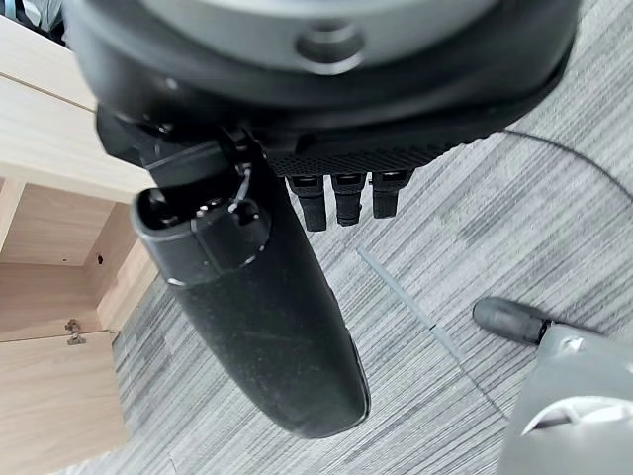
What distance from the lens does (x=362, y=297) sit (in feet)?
2.209

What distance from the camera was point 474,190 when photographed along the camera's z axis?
0.577 m

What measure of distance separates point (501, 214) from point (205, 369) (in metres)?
0.913

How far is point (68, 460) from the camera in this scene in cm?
89.1

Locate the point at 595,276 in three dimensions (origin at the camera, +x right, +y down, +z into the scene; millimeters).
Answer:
(447, 48, 476)

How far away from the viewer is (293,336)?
0.231 feet

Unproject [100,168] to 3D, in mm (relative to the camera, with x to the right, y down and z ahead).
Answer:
(-293, -107, 419)

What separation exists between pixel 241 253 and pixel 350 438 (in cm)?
74.7

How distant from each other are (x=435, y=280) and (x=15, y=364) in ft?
4.010

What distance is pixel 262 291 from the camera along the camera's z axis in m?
0.063

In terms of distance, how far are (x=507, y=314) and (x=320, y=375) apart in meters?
0.565

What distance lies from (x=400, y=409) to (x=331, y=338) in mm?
639

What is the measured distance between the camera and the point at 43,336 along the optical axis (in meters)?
0.997

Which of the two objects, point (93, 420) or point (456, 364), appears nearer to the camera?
point (456, 364)

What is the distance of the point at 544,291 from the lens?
50.9cm

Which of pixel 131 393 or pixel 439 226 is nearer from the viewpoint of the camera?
pixel 439 226

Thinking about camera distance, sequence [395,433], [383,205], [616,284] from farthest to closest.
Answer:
[395,433]
[616,284]
[383,205]

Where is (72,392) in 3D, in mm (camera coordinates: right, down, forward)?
(-781, 475, 985)

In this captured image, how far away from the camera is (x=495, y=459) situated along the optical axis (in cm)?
51.6

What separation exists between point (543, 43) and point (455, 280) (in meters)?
0.587

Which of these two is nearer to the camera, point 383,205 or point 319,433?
point 319,433

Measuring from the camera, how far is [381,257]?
65.9 cm

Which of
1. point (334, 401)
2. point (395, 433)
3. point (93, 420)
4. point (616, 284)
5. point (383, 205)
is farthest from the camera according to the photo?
point (93, 420)
